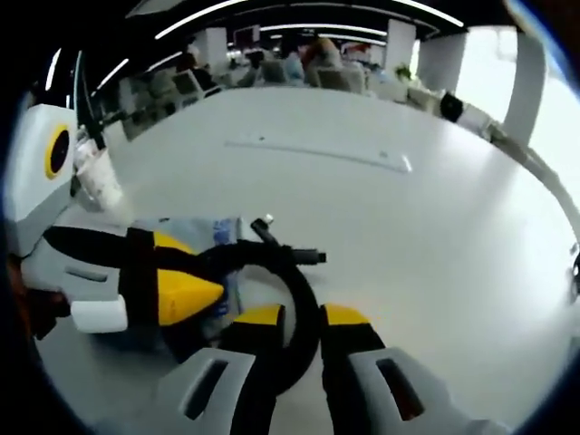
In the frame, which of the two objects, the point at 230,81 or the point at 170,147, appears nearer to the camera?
the point at 170,147

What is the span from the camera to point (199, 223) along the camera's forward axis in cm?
16.0

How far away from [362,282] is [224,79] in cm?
345.0

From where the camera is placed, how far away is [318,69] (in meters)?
1.248

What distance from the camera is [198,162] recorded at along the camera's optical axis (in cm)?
25.5

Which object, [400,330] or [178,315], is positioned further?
[400,330]

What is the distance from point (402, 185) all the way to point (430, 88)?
5.014 m

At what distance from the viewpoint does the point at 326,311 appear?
0.093 m

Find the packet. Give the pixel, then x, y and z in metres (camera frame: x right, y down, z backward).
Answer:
[195,236], at (-0.091, 0.014, -0.151)

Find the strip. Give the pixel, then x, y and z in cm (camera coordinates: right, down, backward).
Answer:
(322, 154), at (3.2, -9.4, -26.1)

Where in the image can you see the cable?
[294,272]

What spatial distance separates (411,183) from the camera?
0.730 ft

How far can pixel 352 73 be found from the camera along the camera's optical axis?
1187mm

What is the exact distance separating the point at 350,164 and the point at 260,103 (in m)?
0.402

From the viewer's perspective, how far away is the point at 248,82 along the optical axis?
6.687ft

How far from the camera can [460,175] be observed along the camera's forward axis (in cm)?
25.3

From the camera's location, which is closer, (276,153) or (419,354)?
(419,354)

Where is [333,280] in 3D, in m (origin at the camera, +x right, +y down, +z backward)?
(0.026, 0.045, -0.138)

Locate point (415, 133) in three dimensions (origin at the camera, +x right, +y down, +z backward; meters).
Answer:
(0.277, -0.208, -0.364)

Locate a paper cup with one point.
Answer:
[95, 181]

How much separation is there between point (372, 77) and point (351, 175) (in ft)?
9.118
